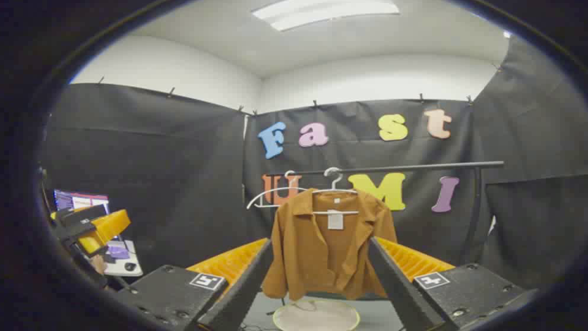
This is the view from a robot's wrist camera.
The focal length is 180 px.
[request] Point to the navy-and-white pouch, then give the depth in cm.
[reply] Can't see any navy-and-white pouch
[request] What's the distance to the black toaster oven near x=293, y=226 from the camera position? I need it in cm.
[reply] No black toaster oven in this image
